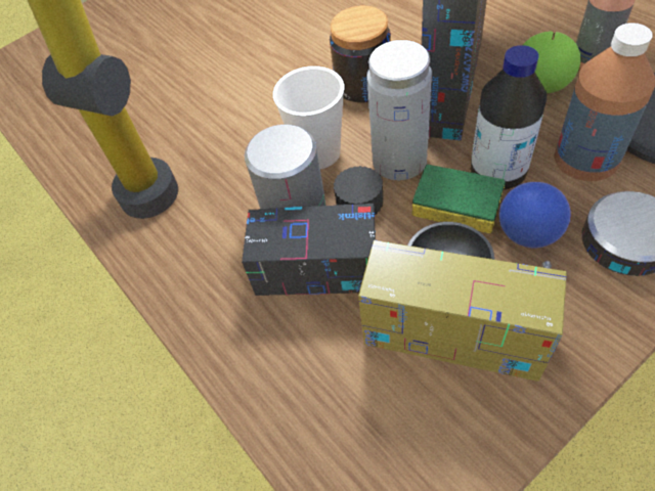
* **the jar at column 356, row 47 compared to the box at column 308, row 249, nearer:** the box
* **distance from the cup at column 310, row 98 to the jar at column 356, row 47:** 8cm
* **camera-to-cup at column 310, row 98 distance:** 70cm
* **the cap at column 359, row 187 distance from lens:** 65cm
